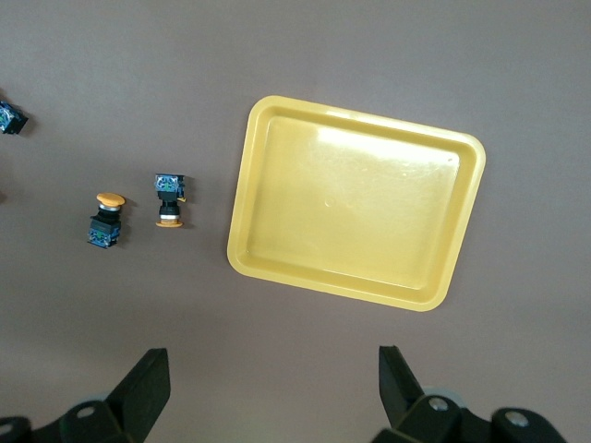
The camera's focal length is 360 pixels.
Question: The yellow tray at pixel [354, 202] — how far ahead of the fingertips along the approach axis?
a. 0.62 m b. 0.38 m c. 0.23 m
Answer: b

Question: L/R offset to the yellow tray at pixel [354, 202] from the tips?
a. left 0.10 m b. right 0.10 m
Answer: b

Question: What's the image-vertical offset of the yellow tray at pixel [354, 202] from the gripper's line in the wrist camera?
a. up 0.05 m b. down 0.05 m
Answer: a

